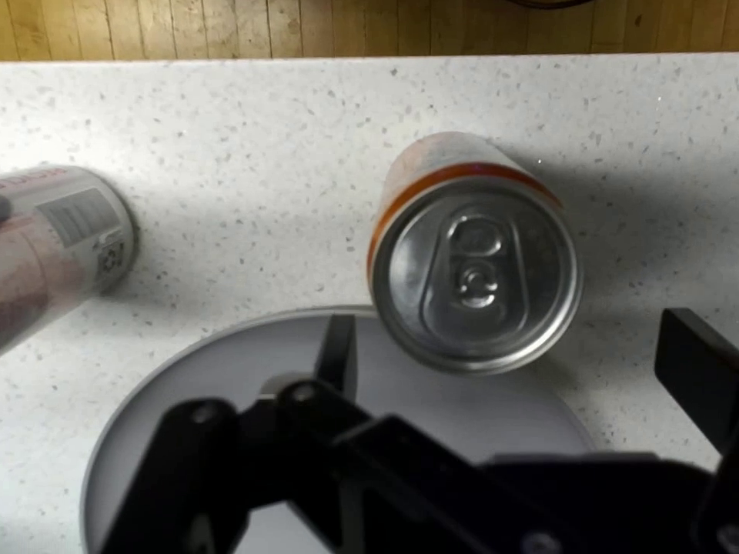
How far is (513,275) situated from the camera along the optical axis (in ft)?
0.472

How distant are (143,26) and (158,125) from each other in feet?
3.147

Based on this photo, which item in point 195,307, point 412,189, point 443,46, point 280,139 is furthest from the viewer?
point 443,46

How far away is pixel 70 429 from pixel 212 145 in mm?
164

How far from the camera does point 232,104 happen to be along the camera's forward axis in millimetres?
236

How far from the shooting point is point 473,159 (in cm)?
15.0

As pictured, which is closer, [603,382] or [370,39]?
[603,382]

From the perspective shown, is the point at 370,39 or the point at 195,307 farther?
the point at 370,39

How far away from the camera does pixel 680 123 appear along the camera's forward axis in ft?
0.740

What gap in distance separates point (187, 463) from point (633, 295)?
8.55 inches

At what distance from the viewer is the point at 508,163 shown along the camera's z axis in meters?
0.159

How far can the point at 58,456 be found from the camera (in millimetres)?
297

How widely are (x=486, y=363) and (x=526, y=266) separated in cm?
2.9

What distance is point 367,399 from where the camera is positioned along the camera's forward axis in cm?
27.5

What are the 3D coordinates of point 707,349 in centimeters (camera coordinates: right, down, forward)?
(8.1, 1.7, 13.1)

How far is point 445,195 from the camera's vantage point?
5.50 inches

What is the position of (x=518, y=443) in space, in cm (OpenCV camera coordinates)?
(7.4, 8.3, 27.7)
